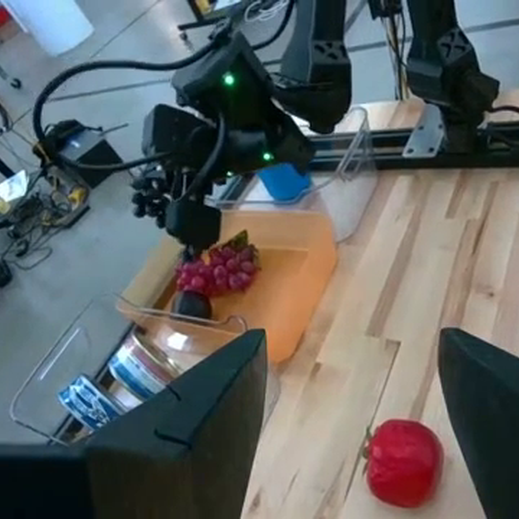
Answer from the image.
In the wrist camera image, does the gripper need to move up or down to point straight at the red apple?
Down
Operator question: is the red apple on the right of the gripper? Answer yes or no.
Yes
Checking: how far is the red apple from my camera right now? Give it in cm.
~36.3 cm
